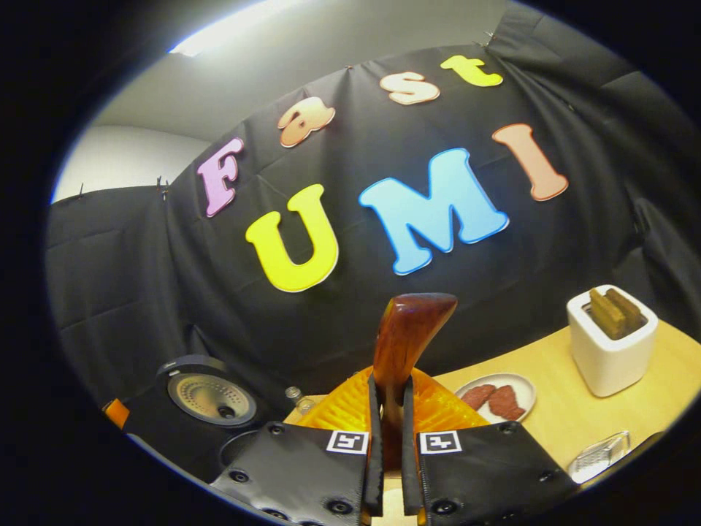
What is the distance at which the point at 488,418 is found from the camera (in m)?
0.303

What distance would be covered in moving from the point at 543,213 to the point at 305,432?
77.7cm

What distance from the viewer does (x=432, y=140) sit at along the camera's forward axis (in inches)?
23.91

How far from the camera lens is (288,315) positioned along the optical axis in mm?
790

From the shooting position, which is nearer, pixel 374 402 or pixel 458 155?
pixel 374 402

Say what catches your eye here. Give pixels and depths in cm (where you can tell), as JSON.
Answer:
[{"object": "wooden spoon", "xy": [405, 336], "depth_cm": 9.6}, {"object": "table", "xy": [668, 380]}]

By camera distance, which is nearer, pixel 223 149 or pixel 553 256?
pixel 553 256

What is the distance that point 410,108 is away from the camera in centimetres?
62.1

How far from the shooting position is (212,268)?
87.9 centimetres

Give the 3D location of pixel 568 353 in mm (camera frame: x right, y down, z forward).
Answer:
(484, 239, 320)

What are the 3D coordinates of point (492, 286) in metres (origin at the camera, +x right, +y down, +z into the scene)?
(0.401, 0.077, 0.579)

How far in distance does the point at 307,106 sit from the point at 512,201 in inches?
34.05

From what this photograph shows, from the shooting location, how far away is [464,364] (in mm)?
610

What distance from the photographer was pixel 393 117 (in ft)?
2.103

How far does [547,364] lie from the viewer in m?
0.342

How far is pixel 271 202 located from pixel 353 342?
614mm

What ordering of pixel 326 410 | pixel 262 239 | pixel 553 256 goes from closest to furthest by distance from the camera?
pixel 326 410
pixel 553 256
pixel 262 239
